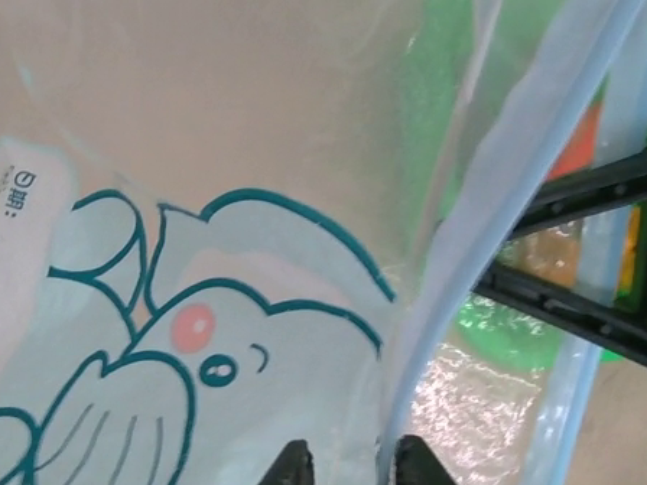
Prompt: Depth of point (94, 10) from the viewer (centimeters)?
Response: ~32.4 centimeters

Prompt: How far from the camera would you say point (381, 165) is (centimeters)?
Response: ~37.0 centimeters

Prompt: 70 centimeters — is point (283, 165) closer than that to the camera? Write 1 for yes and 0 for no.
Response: 1

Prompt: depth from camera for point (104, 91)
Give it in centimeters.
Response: ~32.0 centimeters

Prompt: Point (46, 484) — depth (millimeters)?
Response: ~283 millimeters

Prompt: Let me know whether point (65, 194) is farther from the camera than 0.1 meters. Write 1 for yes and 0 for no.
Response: 1

